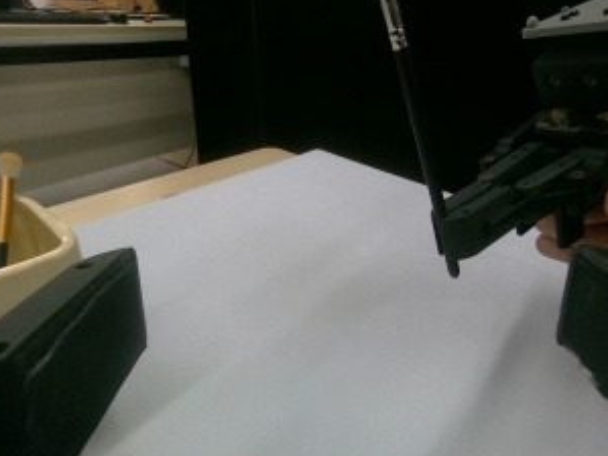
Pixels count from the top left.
- Estimate how far from the lens point (383, 316) is. [cm]
= 34.7
- Distance of point (222, 450) from the lens, in cm?
= 23.6
- Quick check: how far is point (23, 204) from point (383, 316), in cm?
= 25.4
- Depth reading at point (167, 25), in cm?
= 160.5
